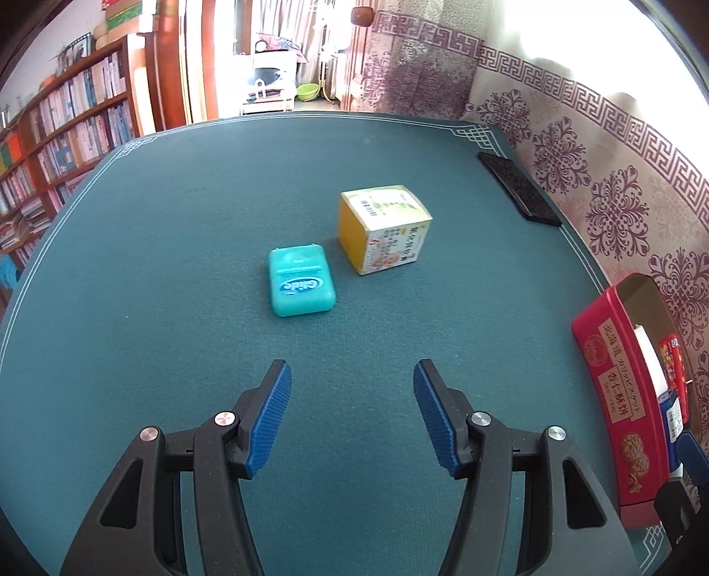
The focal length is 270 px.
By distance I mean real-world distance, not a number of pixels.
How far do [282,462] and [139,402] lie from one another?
0.099 metres

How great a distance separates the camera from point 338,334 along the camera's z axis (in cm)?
16.9

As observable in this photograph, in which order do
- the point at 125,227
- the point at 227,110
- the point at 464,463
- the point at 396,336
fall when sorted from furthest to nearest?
the point at 227,110
the point at 125,227
the point at 396,336
the point at 464,463

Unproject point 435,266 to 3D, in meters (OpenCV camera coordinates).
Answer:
(0.069, -0.024, 0.212)

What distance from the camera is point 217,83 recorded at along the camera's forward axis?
1.488 metres

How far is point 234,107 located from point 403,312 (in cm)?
303.6

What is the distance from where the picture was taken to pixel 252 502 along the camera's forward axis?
4.13 inches

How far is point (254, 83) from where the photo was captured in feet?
6.648

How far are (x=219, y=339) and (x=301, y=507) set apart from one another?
4.37 inches

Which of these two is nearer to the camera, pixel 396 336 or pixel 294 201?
pixel 396 336

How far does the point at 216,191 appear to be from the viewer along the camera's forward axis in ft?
0.801

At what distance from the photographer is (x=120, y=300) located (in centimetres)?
16.1

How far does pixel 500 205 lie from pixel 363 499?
12.98 inches

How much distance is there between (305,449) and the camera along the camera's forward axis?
12.7cm

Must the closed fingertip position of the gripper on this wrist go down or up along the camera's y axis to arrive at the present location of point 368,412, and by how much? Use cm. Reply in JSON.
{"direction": "down", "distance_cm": 3.0}

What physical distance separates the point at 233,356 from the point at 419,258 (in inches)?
6.14

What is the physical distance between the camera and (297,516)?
4.08 inches

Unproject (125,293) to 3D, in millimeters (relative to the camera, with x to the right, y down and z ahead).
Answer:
(-182, -2, 165)

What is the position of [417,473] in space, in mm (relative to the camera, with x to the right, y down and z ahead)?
(37, 97, 123)

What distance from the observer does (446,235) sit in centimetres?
23.6

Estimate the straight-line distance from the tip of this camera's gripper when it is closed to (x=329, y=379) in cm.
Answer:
2.8

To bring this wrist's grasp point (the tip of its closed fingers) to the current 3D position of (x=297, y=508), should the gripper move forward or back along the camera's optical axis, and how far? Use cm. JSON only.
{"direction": "back", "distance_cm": 2.4}

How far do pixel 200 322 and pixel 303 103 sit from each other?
399.7cm

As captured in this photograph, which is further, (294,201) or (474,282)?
(294,201)

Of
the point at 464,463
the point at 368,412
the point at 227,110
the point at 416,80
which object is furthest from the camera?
the point at 227,110

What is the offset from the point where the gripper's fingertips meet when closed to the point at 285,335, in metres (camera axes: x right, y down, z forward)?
(-0.040, -0.011, 0.034)

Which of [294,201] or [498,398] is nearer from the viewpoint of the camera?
[498,398]
